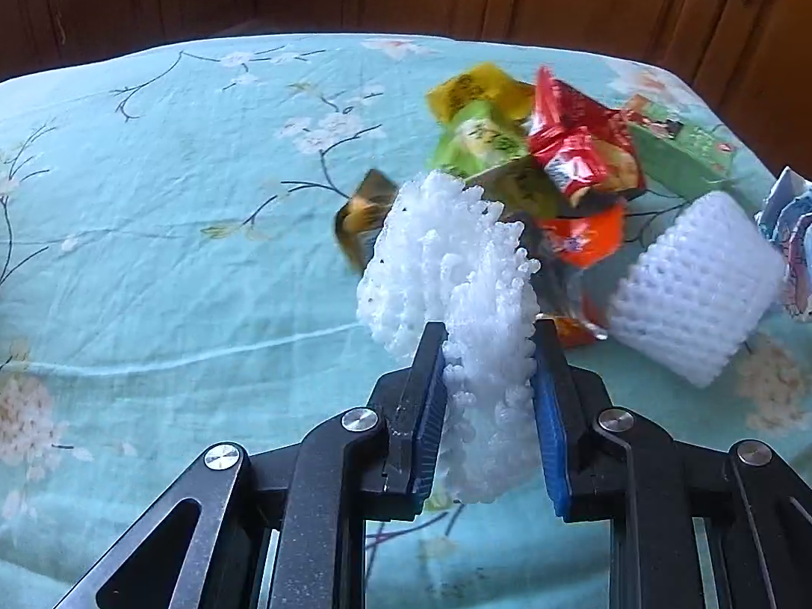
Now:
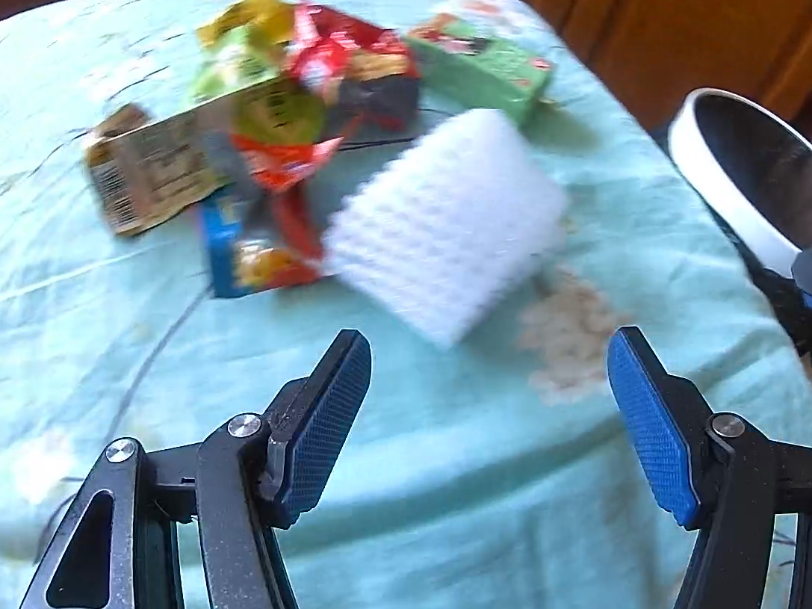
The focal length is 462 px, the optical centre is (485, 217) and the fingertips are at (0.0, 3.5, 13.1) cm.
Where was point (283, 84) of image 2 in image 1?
[529, 160]
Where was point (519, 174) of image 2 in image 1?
[752, 248]
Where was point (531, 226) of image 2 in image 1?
[763, 290]
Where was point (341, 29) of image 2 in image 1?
[576, 110]
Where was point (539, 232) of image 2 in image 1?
[770, 294]
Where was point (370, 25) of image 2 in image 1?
[599, 108]
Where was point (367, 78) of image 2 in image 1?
[610, 161]
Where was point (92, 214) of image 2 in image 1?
[336, 273]
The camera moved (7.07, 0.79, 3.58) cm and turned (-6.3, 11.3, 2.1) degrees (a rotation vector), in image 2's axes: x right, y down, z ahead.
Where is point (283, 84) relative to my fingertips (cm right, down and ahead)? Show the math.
In image 1: (529, 160)
Lens distortion: too large to triangulate
Depth by eye ≈ 19.6 cm
Right of the camera ≈ -9.5 cm
Down from the camera ≈ -6.3 cm
From the fingertips = (right, down, depth) - fingertips = (-9.5, -6.3, 19.6) - (0.0, 3.5, 13.1) = (-9.5, -9.8, 6.5) cm
Between the fingers? no
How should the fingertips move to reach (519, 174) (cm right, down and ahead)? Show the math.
In image 1: (752, 248)
Lens distortion: too large to triangulate
Depth by eye ≈ 15.9 cm
Right of the camera = (x - centre x) * depth / focal length = (519 - 485) * 15.9 / 462 = 1.2 cm
Down from the camera = (y - centre y) * depth / focal length = (174 - 217) * 15.9 / 462 = -1.5 cm
From the fingertips = (right, down, depth) - fingertips = (1.2, -1.5, 15.9) - (0.0, 3.5, 13.1) = (1.2, -5.0, 2.8) cm
Between the fingers? no
